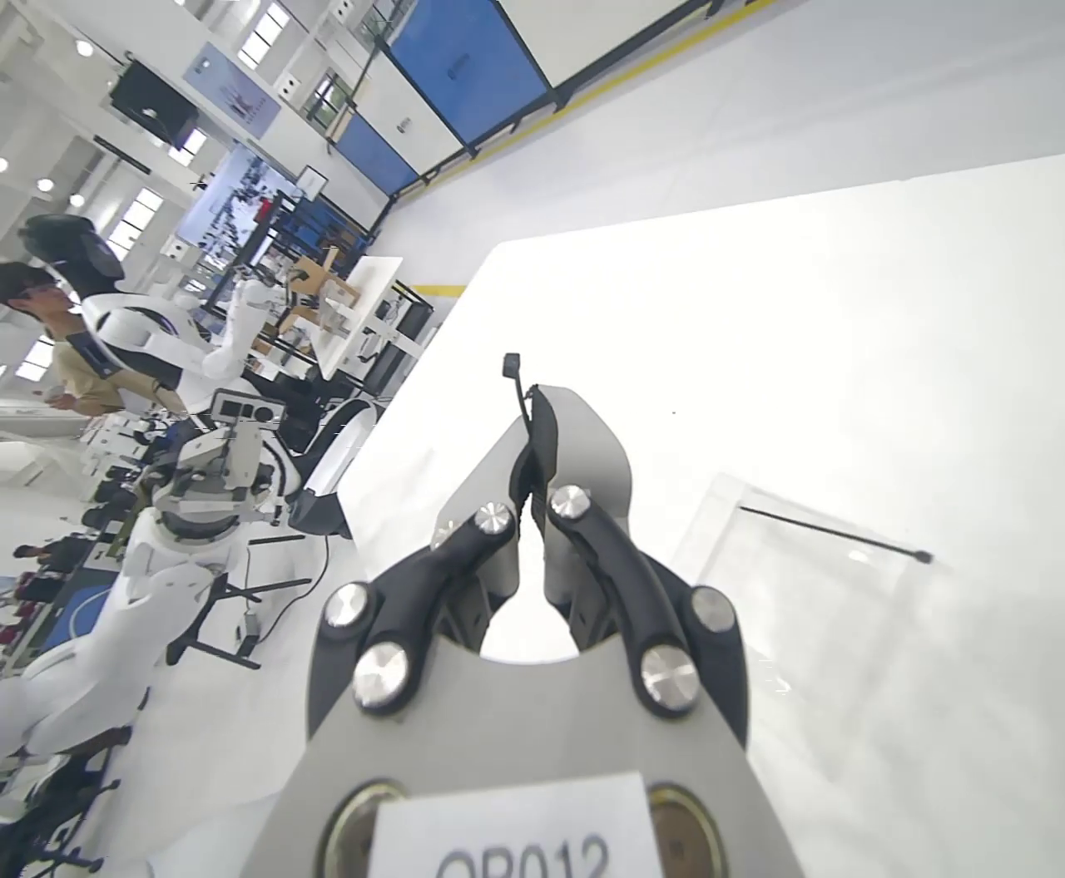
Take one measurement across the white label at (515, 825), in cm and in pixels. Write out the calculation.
Actual size: about 3.2 cm
Endpoints: (375, 825), (651, 825)
Size in pixels = 651 - 375 = 276 px
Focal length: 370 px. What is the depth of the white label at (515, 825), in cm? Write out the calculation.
Depth = focal length * actual size / size in pixels = 370 * 3.2 / 276 = 4.3 cm
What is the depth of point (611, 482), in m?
0.098
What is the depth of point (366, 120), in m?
3.518
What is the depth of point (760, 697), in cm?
21.0
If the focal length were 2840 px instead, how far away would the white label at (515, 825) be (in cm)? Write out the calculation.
Depth = focal length * actual size / size in pixels = 2840 * 3.2 / 276 = 32.9 cm
